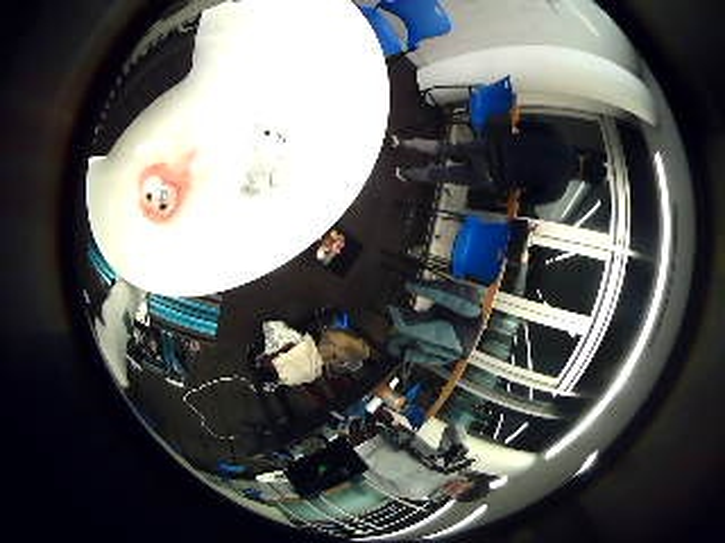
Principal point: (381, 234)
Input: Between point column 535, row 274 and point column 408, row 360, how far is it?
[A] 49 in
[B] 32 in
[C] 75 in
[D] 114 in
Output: [C]
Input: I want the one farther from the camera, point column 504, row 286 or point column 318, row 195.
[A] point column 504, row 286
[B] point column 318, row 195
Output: [A]
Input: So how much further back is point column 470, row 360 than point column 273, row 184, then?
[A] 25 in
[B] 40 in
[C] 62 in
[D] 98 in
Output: [C]
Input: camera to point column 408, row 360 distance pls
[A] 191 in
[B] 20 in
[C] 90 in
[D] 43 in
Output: [D]
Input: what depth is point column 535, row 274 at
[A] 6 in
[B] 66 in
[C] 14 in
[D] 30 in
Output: [B]
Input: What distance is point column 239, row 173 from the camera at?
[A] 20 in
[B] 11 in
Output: [B]
